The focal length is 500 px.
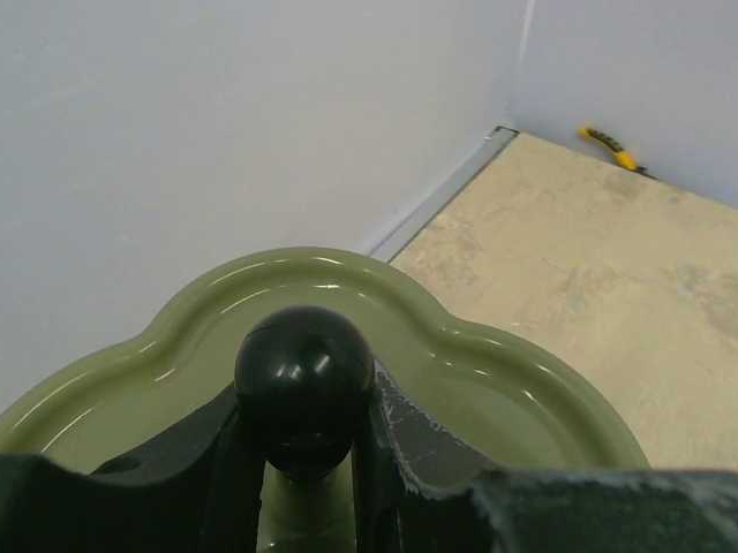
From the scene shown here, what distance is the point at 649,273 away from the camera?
0.516 meters

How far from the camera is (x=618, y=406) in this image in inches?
16.69

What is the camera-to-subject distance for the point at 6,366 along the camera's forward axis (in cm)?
27.7

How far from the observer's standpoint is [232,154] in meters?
0.346

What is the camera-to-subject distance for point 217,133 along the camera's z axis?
0.328m

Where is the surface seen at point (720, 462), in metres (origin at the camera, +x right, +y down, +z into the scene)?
(0.271, 0.144, 0.392)

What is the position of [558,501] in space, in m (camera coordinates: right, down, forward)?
(0.012, 0.014, 0.032)

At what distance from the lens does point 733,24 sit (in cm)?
50.8

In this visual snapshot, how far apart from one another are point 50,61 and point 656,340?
505 mm

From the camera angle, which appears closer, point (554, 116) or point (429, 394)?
point (429, 394)

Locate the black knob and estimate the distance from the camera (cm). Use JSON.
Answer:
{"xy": [305, 366], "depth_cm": 10.0}

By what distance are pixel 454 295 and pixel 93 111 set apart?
357 mm

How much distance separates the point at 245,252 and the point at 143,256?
93mm

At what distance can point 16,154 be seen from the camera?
0.235m

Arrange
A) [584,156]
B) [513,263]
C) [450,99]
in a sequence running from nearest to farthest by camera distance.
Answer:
[513,263]
[450,99]
[584,156]

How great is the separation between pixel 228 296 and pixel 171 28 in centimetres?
17.5

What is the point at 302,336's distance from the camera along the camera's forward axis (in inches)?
4.07

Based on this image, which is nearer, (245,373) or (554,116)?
(245,373)
